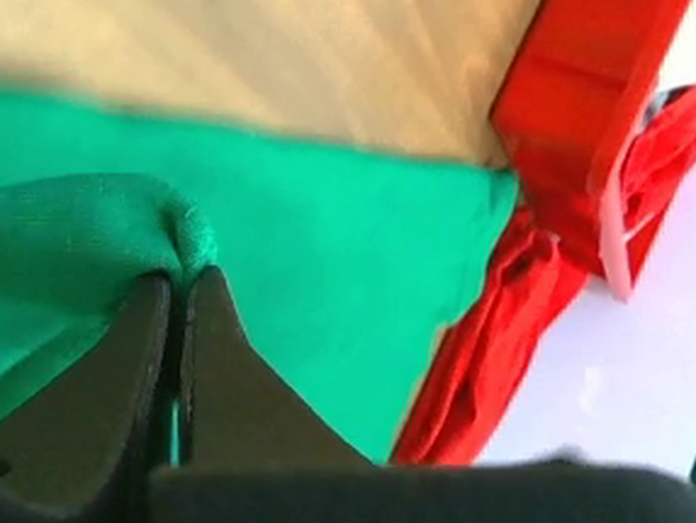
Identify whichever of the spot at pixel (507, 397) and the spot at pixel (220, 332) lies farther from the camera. spot at pixel (507, 397)
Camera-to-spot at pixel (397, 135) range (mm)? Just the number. 441
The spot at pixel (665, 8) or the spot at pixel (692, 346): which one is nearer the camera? spot at pixel (665, 8)
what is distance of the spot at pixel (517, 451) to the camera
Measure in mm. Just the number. 935
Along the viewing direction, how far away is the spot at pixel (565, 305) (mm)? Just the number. 873
